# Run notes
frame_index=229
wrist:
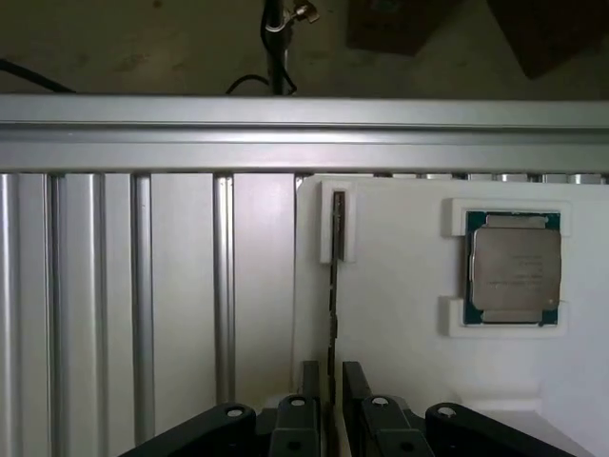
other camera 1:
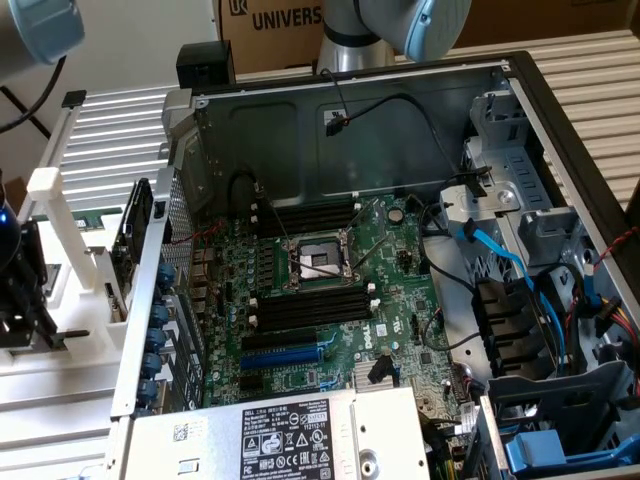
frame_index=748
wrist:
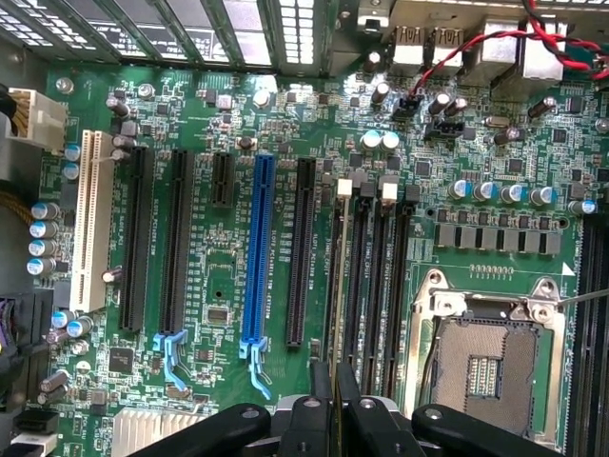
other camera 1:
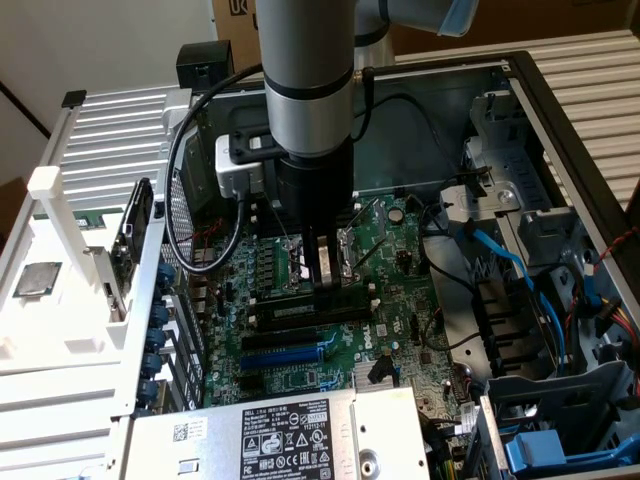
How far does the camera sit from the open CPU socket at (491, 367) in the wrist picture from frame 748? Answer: Around 186 mm.
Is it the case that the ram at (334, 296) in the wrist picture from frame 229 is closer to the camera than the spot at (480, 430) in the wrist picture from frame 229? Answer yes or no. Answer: no
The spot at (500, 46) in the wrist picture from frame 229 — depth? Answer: Looks like 1086 mm.
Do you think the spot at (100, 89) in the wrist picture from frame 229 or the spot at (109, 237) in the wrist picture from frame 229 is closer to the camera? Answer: It's the spot at (109, 237) in the wrist picture from frame 229.
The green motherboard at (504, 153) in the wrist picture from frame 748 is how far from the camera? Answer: About 187 mm from the camera.
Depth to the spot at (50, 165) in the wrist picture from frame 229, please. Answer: The depth is 178 mm.
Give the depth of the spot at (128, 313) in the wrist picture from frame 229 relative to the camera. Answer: Approximately 181 mm.
